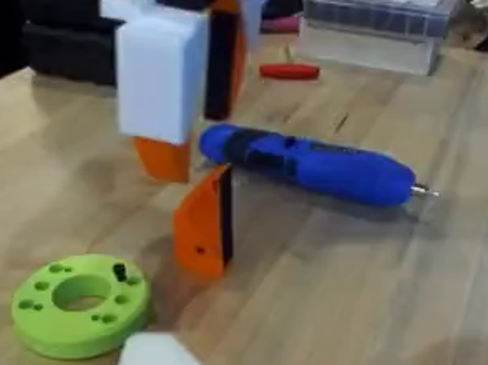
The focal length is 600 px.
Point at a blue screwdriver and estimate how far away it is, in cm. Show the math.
Location: (351, 173)
Endpoints: (200, 144), (436, 191)
Size in the image = √((436 - 200)² + (191 - 144)²) = 241 px
Real size ≈ 22.7 cm
Depth = focal length · real size / size in the image = 600 · 22.7 / 241 = 56.5 cm
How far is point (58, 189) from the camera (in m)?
0.544
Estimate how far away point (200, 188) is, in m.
0.413
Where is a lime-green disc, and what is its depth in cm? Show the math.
Location: (78, 304)
Endpoints: (12, 306), (146, 306)
Size in the image = 146 - 12 = 134 px
Real size ≈ 8.6 cm
Depth = focal length · real size / size in the image = 600 · 8.6 / 134 = 38.5 cm
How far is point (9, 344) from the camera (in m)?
0.392
